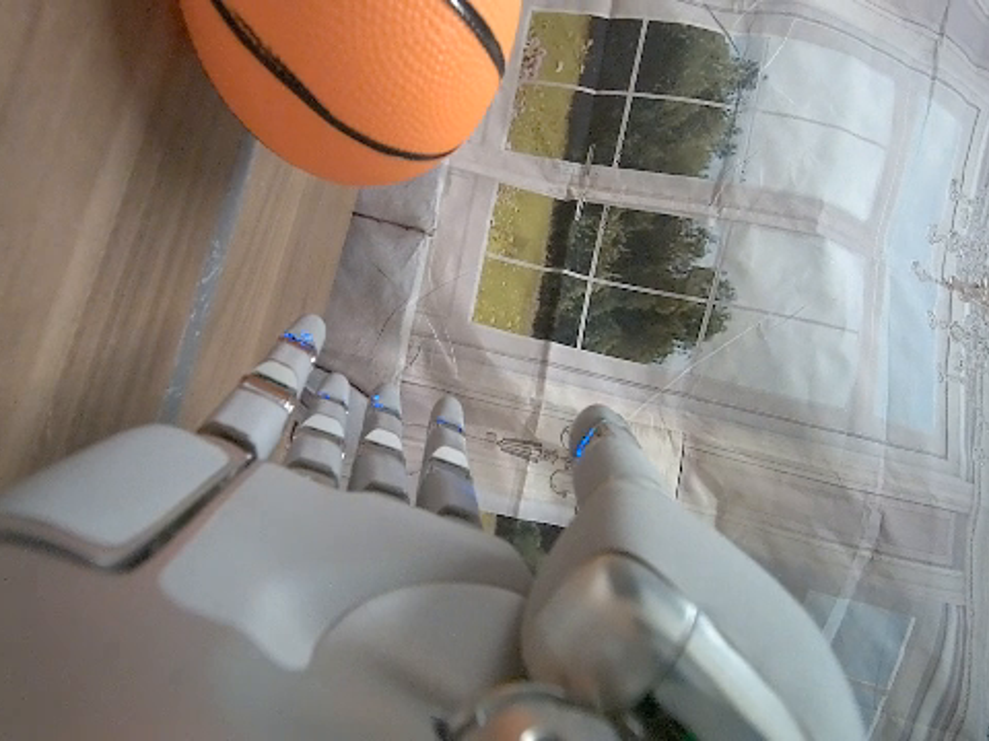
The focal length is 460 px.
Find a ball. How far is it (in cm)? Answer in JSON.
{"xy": [357, 81], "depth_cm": 13.7}
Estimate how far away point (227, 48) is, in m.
0.139
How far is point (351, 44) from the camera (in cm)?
13.0
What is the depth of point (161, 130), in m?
0.164
